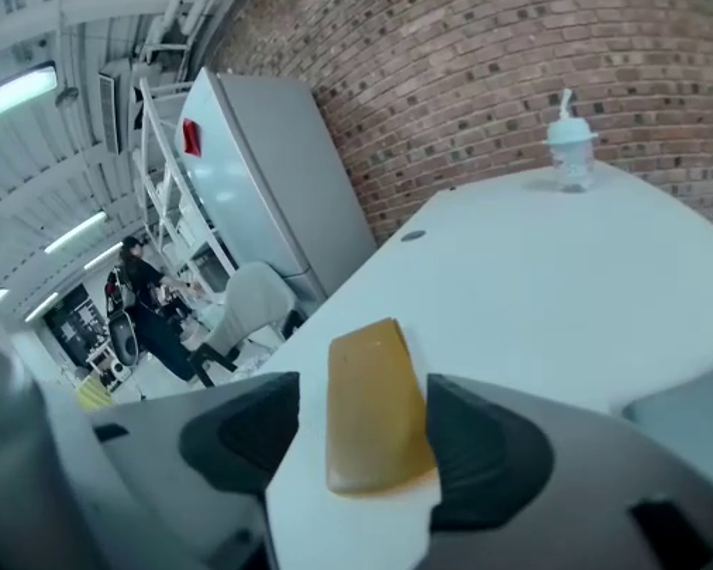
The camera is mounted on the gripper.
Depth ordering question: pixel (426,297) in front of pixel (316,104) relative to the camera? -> Yes.
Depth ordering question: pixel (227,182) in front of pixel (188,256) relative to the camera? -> Yes.
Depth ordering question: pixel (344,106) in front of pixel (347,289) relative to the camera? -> No.
